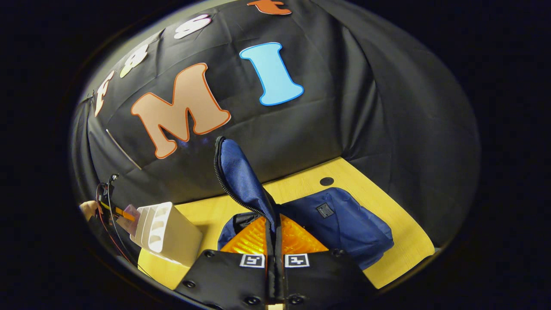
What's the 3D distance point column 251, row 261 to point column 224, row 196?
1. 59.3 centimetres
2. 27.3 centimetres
1.
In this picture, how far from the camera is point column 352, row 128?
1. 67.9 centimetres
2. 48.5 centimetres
2.
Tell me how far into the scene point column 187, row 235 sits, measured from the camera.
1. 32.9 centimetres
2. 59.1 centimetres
1.
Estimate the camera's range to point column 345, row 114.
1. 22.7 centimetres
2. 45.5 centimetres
2.
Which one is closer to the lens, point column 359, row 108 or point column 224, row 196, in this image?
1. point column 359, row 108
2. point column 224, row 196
1.
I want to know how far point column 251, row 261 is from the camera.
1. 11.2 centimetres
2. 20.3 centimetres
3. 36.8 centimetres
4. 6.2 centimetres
4.
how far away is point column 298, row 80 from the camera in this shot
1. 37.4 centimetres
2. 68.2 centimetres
1.
